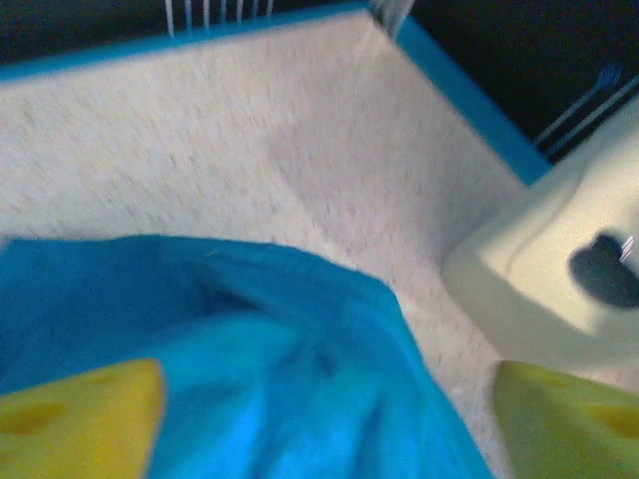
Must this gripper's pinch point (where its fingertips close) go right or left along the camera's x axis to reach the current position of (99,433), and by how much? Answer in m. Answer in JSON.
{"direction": "left", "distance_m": 0.040}

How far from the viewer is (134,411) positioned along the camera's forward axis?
0.262 ft

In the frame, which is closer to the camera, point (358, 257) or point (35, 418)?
point (35, 418)

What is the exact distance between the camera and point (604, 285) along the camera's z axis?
20.4 cm

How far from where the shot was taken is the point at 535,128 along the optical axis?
1.436 ft

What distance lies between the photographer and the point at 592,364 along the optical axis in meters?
0.24

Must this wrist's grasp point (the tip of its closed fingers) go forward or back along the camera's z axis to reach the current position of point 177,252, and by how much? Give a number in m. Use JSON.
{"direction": "forward", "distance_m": 0.153}

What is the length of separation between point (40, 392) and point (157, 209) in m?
0.22

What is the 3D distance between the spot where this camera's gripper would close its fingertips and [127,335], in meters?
0.17

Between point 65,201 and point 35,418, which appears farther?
point 65,201

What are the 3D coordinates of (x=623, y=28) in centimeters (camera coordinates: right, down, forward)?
(26.8, -18.6, 34.1)

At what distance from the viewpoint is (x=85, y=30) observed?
32.2cm

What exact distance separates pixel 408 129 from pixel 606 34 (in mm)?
193

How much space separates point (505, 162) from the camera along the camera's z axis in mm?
409

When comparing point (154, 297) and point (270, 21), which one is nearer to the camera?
point (154, 297)

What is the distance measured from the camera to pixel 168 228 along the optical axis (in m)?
0.27

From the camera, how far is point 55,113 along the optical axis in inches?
11.42

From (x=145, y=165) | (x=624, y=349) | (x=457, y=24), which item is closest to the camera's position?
(x=624, y=349)

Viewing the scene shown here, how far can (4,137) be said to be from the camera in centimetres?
27.1

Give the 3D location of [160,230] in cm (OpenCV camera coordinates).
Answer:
(-11.1, -0.6, 27.0)

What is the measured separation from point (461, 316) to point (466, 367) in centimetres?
3.9

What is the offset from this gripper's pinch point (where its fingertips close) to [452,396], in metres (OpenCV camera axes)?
(0.092, 0.076, 0.178)

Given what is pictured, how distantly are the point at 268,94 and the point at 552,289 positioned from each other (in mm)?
278

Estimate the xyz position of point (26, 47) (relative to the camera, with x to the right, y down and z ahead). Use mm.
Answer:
(-233, -153, 307)

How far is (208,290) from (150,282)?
0.126 feet

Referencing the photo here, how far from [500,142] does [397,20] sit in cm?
20.8

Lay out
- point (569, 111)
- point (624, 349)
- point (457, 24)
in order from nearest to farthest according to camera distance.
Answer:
point (624, 349) < point (569, 111) < point (457, 24)
